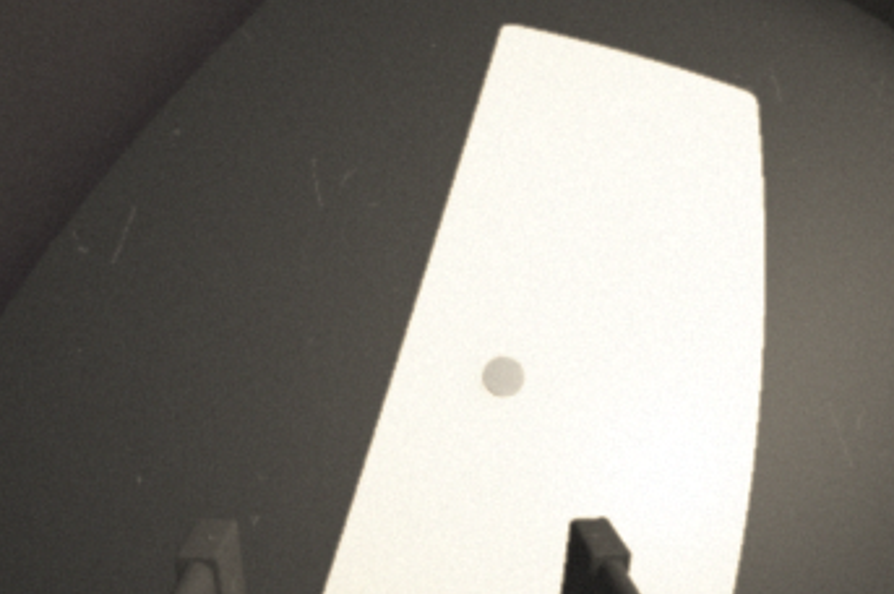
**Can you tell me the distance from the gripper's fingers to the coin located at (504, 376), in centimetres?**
21.4 cm.

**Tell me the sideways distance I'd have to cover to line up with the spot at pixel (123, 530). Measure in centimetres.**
14.6 cm left.

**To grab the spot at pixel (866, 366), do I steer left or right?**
Right.

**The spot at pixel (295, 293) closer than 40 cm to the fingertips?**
Yes.

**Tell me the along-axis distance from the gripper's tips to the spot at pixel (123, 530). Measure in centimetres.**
16.5 cm.

